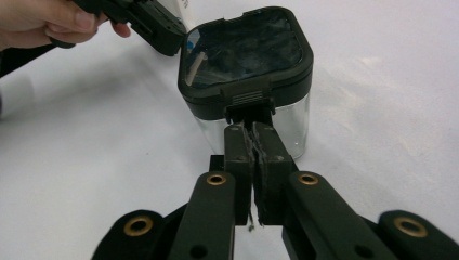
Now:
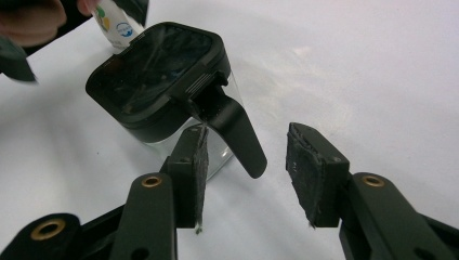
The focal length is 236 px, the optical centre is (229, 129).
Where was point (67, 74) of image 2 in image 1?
[105, 66]
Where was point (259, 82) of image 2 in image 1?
[326, 91]
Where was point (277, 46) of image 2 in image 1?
[341, 53]
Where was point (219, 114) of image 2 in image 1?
moved
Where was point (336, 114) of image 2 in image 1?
[422, 132]
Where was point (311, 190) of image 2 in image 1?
on the gripper
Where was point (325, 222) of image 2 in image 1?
on the gripper
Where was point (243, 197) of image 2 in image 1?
hidden
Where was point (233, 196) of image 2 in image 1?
hidden
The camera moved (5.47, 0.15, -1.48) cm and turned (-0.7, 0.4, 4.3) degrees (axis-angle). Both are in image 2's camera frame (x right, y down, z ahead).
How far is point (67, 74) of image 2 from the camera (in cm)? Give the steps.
In image 1: (105, 66)
Lens distortion: small
With the camera's turn undone = (105, 66) rotated by (0.7, -0.4, -4.3) degrees = (98, 72)
Shift in x = 98 - 67 = 31 px
Pixels from centre = 98 - 229 = -131 px
Depth = (focal length * move right - pixels from centre * move ahead) / shift = (236 * 5.47 - (-131) * (-1.48)) / 31 = (1290.92 - 193.88) / 31 = 1097.04 / 31 = 35.4 cm
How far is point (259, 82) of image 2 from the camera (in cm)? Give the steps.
In image 1: (326, 91)
Lens distortion: small
With the camera's turn undone = (326, 91) rotated by (0.7, -0.4, -4.3) degrees = (321, 81)
Shift in x = 321 - 259 = 62 px
Pixels from centre = 321 - 229 = 92 px
Depth = (focal length * move right - pixels from centre * move ahead) / shift = (236 * 5.47 - 92 * (-1.48)) / 62 = (1290.92 - (-136.16)) / 62 = 1427.08 / 62 = 23.0 cm
